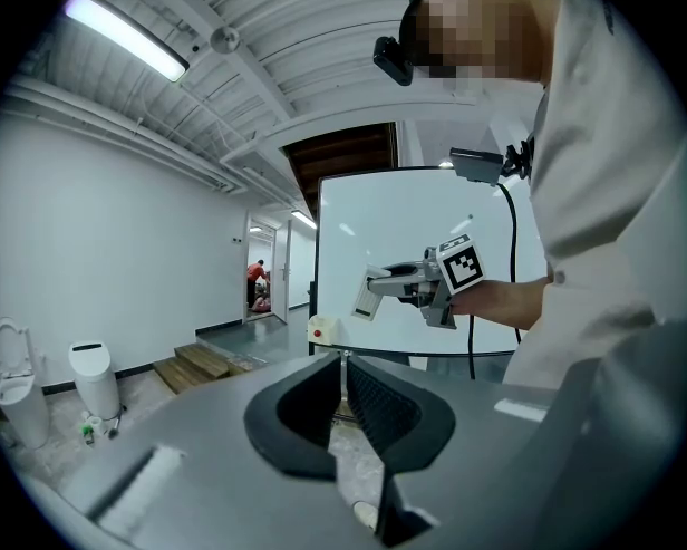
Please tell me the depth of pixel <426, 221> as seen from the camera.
702 mm

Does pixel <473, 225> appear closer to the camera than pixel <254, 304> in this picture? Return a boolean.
true

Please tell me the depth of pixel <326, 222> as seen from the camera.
831 mm

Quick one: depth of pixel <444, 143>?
1497 mm

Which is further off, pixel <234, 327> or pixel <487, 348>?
pixel <234, 327>

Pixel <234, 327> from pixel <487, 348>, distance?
3218 mm

